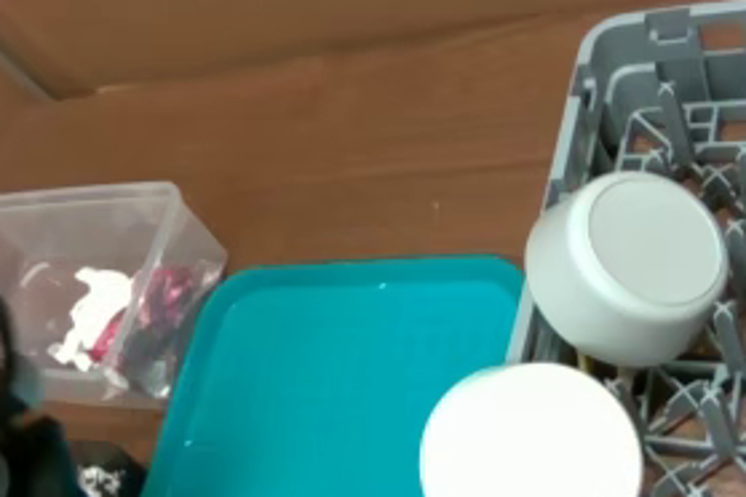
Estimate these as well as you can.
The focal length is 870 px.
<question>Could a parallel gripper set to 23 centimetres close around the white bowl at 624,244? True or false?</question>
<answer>True</answer>
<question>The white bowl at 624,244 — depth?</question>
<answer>48.0 centimetres</answer>
